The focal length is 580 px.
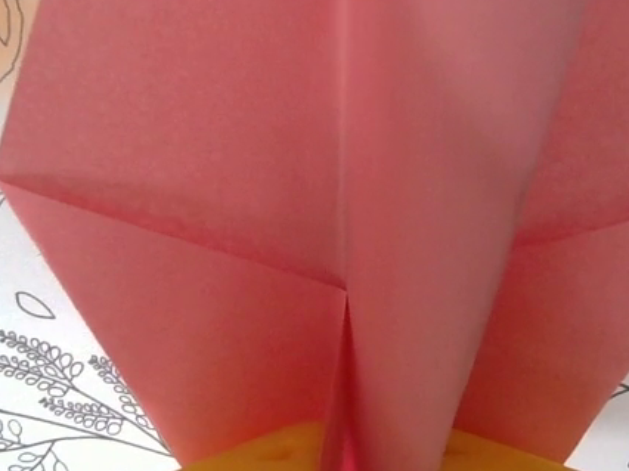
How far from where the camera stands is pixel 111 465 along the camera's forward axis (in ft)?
0.36

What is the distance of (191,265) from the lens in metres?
0.08

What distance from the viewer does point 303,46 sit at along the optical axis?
0.08m

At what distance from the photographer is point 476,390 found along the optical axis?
0.283 feet

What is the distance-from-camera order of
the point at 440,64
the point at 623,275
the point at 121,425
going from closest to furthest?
1. the point at 440,64
2. the point at 623,275
3. the point at 121,425

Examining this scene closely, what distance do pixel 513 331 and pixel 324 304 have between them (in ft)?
0.09

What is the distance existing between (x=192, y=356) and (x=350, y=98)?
44 mm

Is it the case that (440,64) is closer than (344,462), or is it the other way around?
(440,64)

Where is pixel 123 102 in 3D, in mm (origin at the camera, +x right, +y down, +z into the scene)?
(-25, -18, 78)

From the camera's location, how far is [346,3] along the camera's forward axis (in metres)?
0.08

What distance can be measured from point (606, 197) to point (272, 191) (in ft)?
0.16

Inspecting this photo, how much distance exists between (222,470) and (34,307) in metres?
0.05

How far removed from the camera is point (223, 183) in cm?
8.1

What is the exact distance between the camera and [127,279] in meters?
0.08

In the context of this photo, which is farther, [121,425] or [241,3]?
[121,425]

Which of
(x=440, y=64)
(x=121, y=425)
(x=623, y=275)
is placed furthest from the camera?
(x=121, y=425)

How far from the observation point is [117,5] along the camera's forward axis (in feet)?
0.25

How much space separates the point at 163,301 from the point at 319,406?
0.03 meters

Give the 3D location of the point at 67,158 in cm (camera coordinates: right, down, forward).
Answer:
(-3.3, -1.0, 7.9)

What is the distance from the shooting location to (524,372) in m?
0.09

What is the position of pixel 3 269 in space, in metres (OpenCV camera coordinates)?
(-0.051, 0.006, 0.099)
